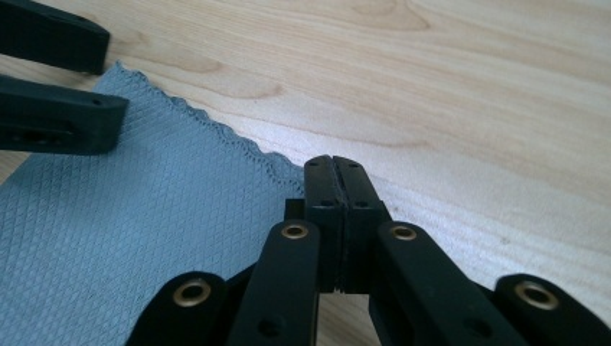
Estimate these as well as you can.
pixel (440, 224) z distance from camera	10.8 centimeters
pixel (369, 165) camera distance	12.0 centimeters
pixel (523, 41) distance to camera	13.9 centimeters
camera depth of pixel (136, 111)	12.4 centimeters
